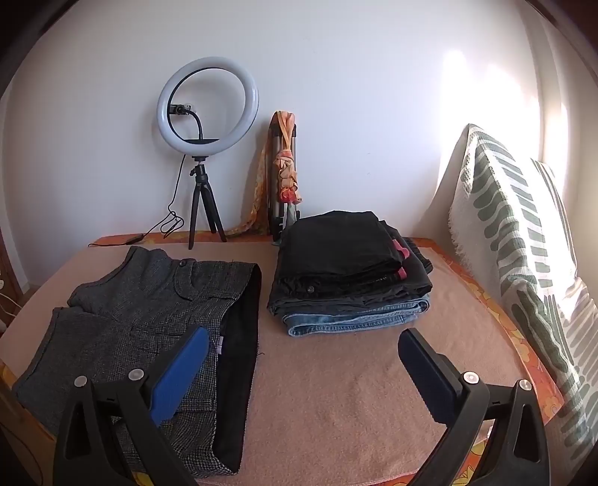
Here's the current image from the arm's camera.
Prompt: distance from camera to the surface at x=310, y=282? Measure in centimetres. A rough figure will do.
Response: About 30 centimetres.

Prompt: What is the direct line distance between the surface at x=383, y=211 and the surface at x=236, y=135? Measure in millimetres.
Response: Roughly 440 millimetres in a straight line.

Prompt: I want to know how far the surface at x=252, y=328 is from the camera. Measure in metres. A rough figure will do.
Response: 0.31 metres from the camera.

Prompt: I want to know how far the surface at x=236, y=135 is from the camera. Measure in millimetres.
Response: Looks like 436 millimetres.

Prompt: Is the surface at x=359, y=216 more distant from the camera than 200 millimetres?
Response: Yes.

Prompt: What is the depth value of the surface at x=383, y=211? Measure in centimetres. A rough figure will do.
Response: Estimated at 63 centimetres.

